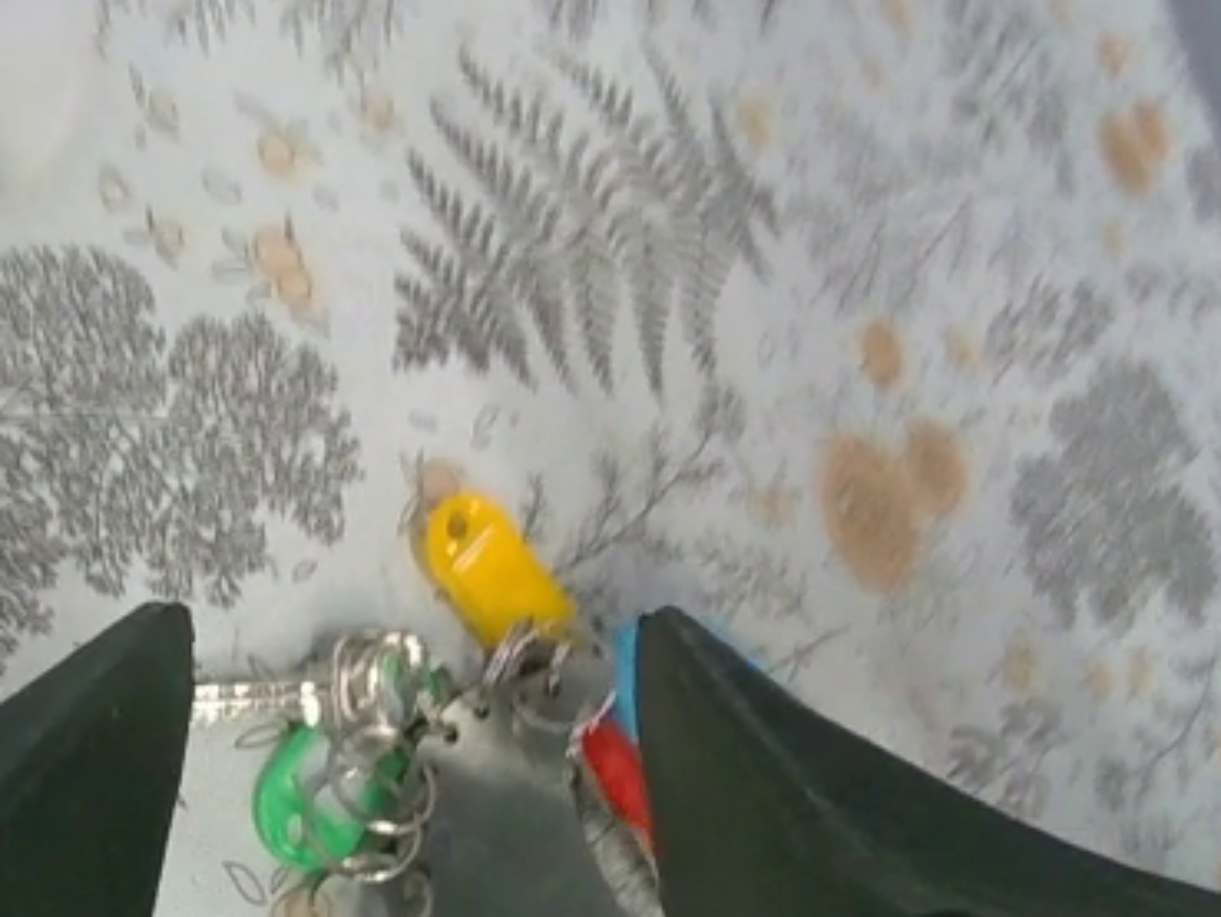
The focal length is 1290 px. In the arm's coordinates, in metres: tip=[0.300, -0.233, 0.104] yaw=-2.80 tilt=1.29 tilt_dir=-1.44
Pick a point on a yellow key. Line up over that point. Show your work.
Yellow key: pixel (484, 571)
Spot straight below the gripper: (91, 729)
Offset right in the image ~ 0.080 m
Offset up in the image ~ 0.039 m
Image right, in the arm's axes = (cos(yaw), sin(yaw)) = (cos(-2.80), sin(-2.80)) = (-0.942, -0.335)
Image up, in the arm's axes = (-sin(yaw), cos(yaw)) = (0.335, -0.942)
Move = offset right * image right + offset up * image up = 0.080 * (-0.942, -0.335) + 0.039 * (0.335, -0.942) = (-0.062, -0.064) m
New position = tip + move = (0.300, -0.233) + (-0.062, -0.064) = (0.238, -0.297) m
Length of the move = sqrt((-0.062)**2 + (-0.064)**2) = 0.089 m
Lined up before moving (within 0.02 m)? 0.089 >= 0.02, so no
